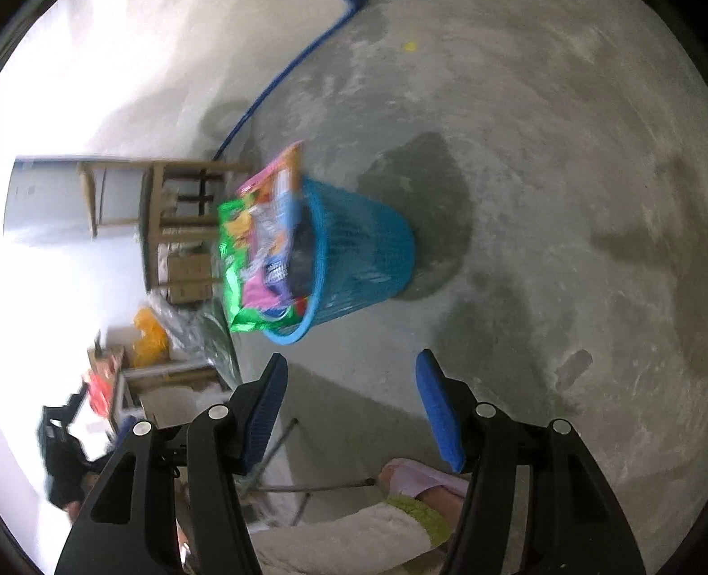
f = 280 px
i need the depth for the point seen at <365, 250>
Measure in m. About 0.33 m
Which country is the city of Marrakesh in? Morocco
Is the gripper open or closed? It is open.
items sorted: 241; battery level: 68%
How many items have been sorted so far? 241 items have been sorted so far.
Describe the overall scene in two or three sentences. A wrist or hand-held camera looks out over a bare grey concrete floor, with two black gripper fingers with blue pads at the bottom of the view. A blue perforated plastic bin filled with colourful plastic wrappers stands on the floor. Wooden furniture, assorted clutter and part of a person's foot in a slipper are visible toward the left and bottom.
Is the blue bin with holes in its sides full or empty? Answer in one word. Full
